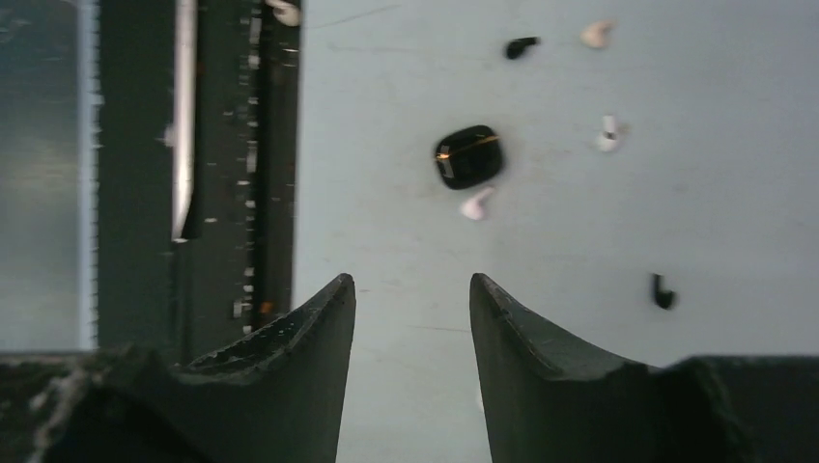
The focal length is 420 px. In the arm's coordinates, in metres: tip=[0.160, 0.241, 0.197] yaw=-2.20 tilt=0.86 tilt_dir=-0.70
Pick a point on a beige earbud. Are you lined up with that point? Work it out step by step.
Beige earbud: pixel (595, 33)
Going straight down, the gripper lands at: (397, 248)
Error right in the picture ≈ 0.163 m
Error up in the picture ≈ 0.173 m
Picture right, in the arm's axes = (cos(yaw), sin(yaw)) = (cos(-2.20), sin(-2.20)) = (-0.589, -0.808)
Picture up, in the arm's axes = (-sin(yaw), cos(yaw)) = (0.808, -0.589)
Move = error right × picture right + error up × picture up = 0.163 × (-0.589, -0.808) + 0.173 × (0.808, -0.589) = (0.044, -0.234) m
Target = tip + move = (0.160, 0.241) + (0.044, -0.234) = (0.204, 0.007) m
Length of the move = √(0.044² + (-0.234)²) = 0.238 m
Lined up (within 0.02 m)? 0.238 ≥ 0.02, so no
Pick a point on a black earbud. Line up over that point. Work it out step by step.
Black earbud: pixel (516, 47)
Going straight down, the gripper lands at: (397, 248)
Error right in the picture ≈ 0.097 m
Error up in the picture ≈ 0.159 m
Picture right, in the arm's axes = (cos(yaw), sin(yaw)) = (cos(-2.20), sin(-2.20)) = (-0.589, -0.808)
Picture up, in the arm's axes = (-sin(yaw), cos(yaw)) = (0.808, -0.589)
Move = error right × picture right + error up × picture up = 0.097 × (-0.589, -0.808) + 0.159 × (0.808, -0.589) = (0.071, -0.172) m
Target = tip + move = (0.160, 0.241) + (0.071, -0.172) = (0.231, 0.069) m
Length of the move = √(0.071² + (-0.172)²) = 0.186 m
Lined up before moving (within 0.02 m)? 0.186 ≥ 0.02, so no
